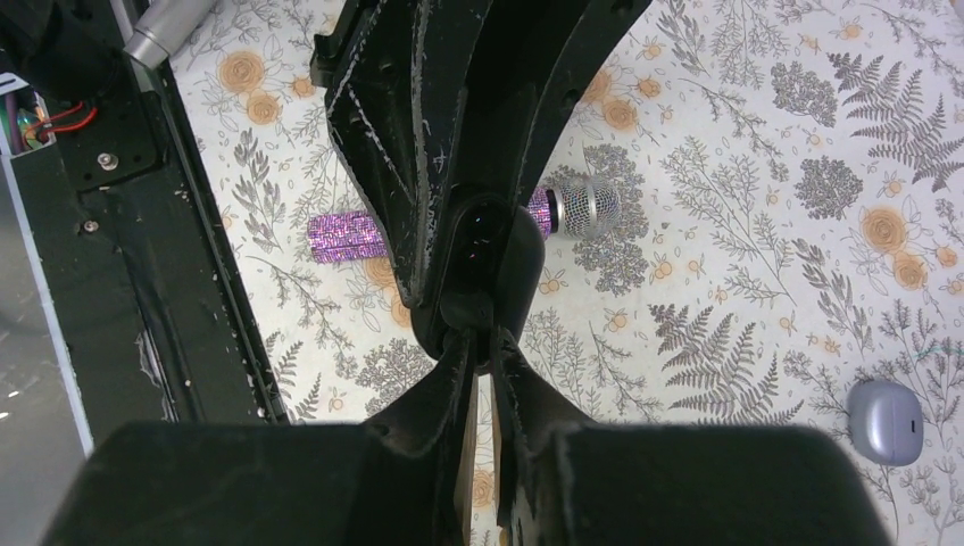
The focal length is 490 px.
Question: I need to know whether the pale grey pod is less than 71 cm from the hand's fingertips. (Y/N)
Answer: Y

